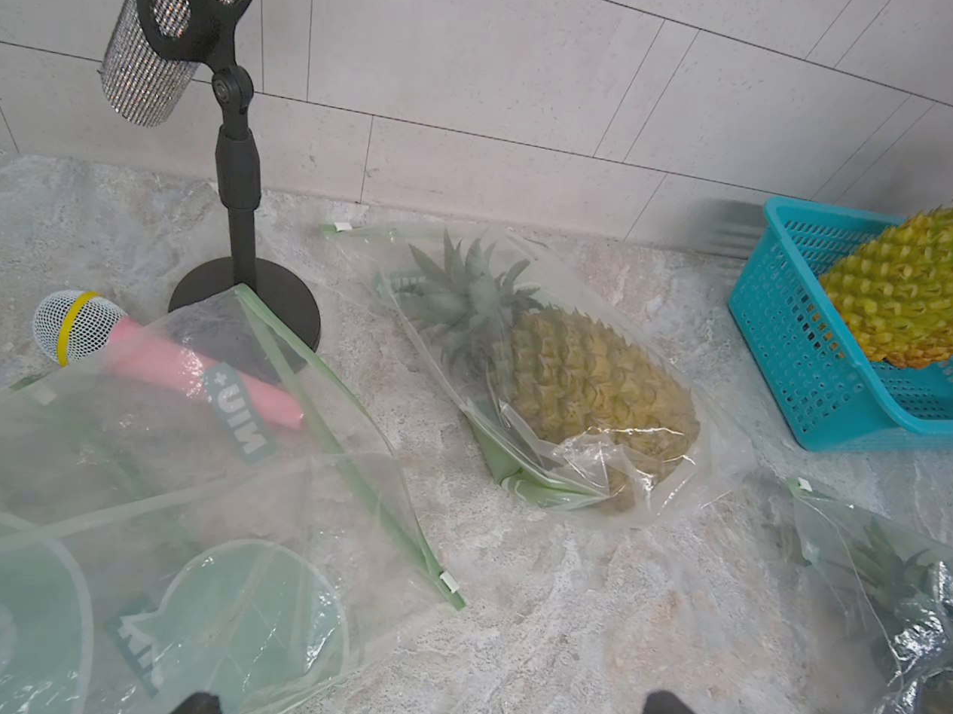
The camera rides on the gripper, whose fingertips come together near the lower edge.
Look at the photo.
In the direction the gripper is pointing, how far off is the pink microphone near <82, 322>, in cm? 24.1
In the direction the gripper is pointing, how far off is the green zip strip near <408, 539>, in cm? 21.4
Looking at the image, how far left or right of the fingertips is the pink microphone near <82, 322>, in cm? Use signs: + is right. -21.8
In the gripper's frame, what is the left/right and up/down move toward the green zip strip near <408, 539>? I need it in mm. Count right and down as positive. -19, 138
